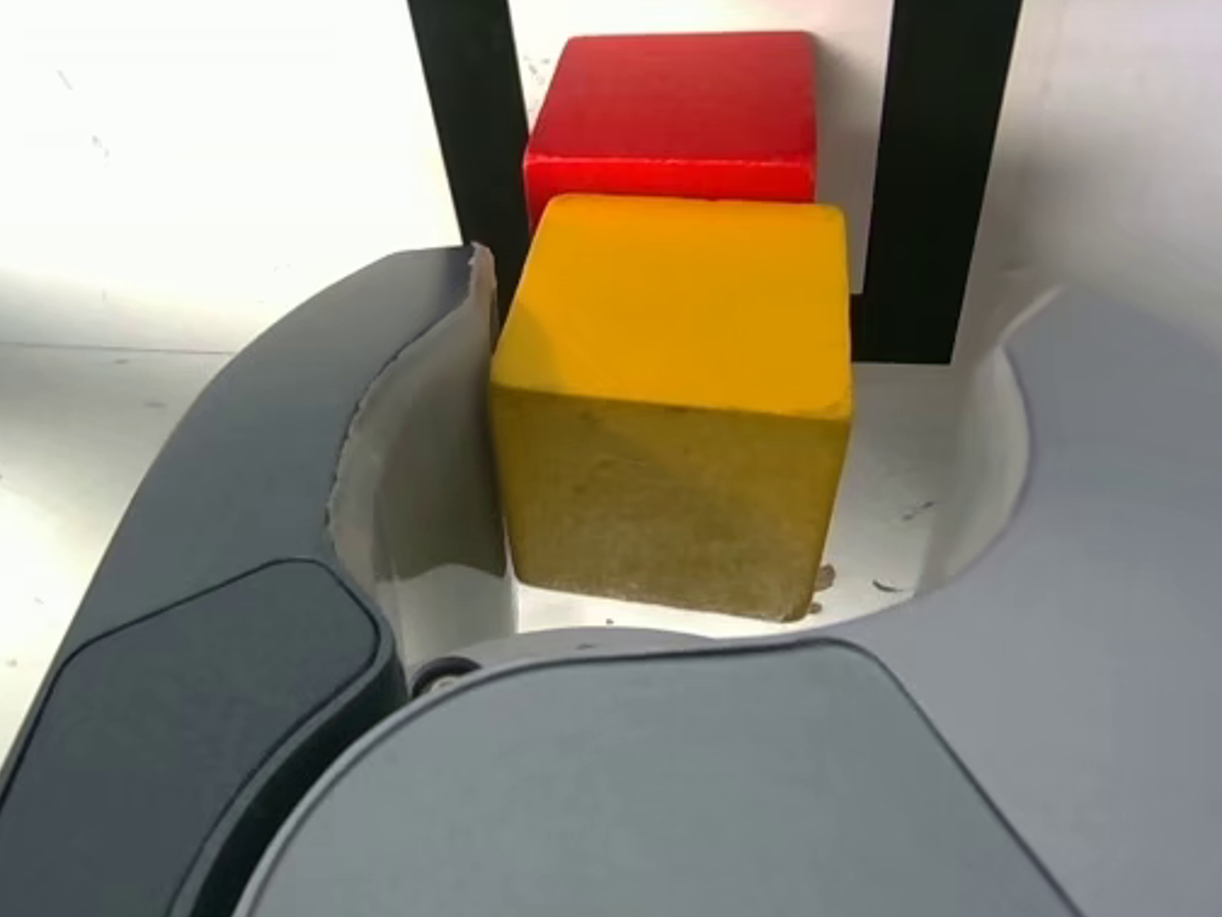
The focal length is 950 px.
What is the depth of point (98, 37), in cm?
18.5
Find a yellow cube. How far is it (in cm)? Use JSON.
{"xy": [684, 379], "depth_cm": 10.4}
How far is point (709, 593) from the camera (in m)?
0.119
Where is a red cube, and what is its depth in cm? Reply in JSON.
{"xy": [672, 124], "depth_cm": 13.6}
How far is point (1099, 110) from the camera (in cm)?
15.0
